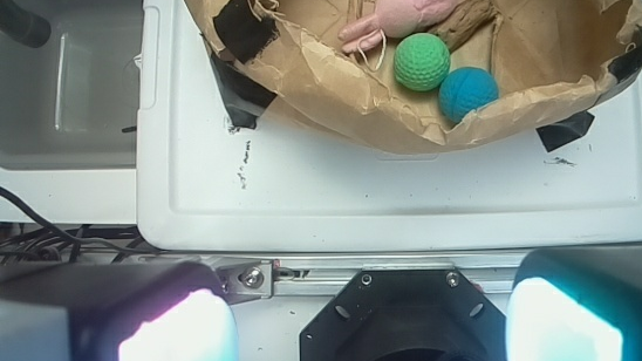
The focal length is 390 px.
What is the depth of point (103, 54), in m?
0.305
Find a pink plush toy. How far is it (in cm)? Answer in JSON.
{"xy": [417, 2], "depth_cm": 25.9}
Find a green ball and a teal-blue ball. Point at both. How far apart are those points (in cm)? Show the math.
Green ball: pixel (423, 55), depth ≈ 25.8 cm
Teal-blue ball: pixel (470, 88), depth ≈ 25.2 cm
Difference in the image plane ≈ 3.7 cm
Depth difference = 25.8 − 25.2 = 0.6 cm
Distance = √(difference in the image plane² + depth difference²) = √(3.7² + 0.6²) = 3.7 cm
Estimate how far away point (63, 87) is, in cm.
30.5
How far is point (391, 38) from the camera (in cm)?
28.8
